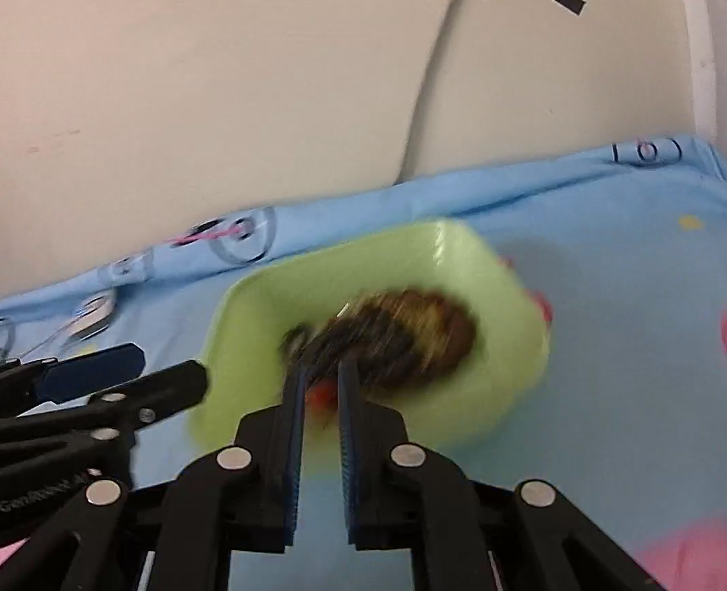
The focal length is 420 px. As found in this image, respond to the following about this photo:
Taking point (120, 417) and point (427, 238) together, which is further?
point (427, 238)

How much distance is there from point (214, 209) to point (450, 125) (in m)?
0.263

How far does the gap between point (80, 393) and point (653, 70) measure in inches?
22.10

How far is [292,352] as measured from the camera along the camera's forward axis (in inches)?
11.35

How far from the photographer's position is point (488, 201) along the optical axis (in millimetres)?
375

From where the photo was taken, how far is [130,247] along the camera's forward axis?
1.496 ft

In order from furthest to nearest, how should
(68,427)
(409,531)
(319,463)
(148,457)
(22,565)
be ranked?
(148,457) > (319,463) > (68,427) > (409,531) > (22,565)

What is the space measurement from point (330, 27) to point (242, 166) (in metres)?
0.168

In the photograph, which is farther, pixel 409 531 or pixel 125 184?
pixel 125 184

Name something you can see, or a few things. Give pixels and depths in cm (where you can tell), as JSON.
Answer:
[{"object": "tray", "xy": [508, 299], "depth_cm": 20.7}, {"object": "bracelet", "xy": [310, 344]}]

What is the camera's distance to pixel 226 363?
23.7 centimetres

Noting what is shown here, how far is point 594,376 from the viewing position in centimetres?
20.4

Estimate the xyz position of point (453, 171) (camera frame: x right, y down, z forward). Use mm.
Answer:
(92, -124, 405)

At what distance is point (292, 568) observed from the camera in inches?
6.41

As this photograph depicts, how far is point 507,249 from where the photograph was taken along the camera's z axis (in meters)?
0.327

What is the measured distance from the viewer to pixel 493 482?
17.6 cm

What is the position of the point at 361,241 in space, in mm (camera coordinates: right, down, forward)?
(-1, -38, 297)

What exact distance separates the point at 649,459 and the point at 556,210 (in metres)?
0.242
